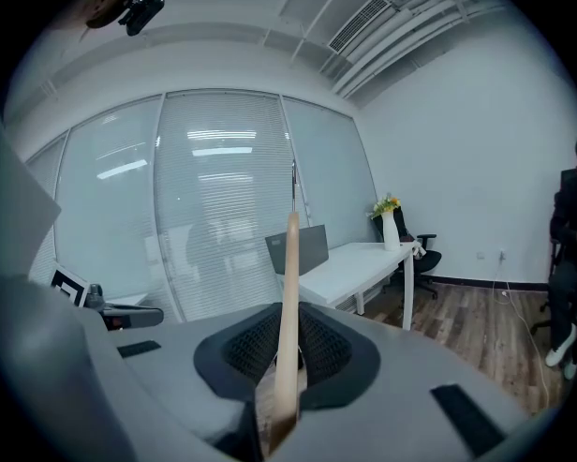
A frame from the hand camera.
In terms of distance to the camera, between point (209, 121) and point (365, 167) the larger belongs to point (365, 167).
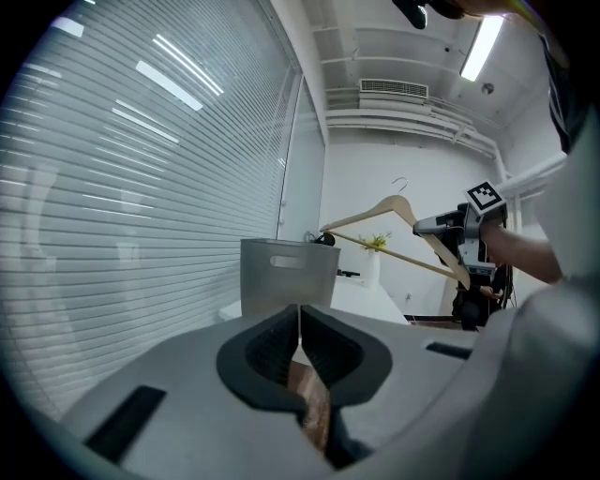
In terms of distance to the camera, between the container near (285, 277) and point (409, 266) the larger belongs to point (409, 266).
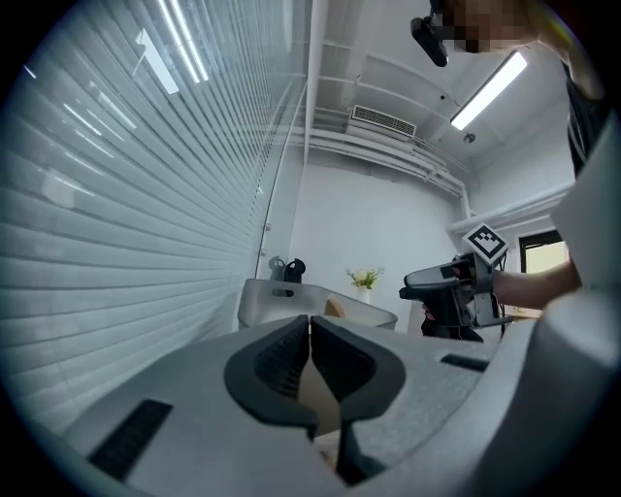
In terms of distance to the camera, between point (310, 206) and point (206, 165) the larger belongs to point (310, 206).
